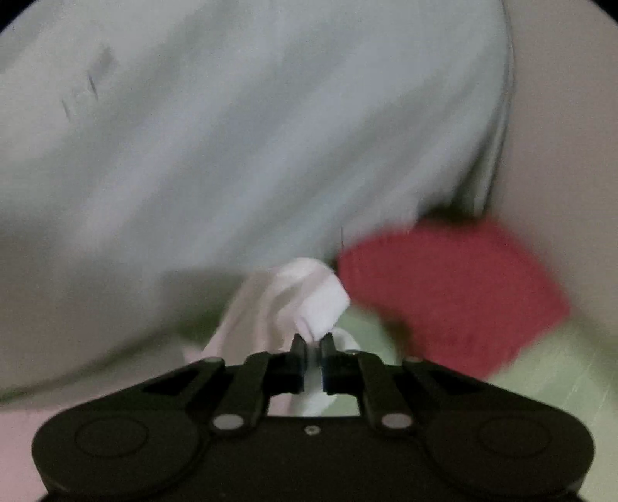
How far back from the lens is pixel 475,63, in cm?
24.4
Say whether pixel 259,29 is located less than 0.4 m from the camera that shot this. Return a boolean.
True
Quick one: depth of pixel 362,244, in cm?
33.3
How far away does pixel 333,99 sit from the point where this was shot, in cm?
20.5
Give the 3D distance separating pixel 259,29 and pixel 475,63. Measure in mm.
271
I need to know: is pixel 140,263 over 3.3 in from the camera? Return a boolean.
True
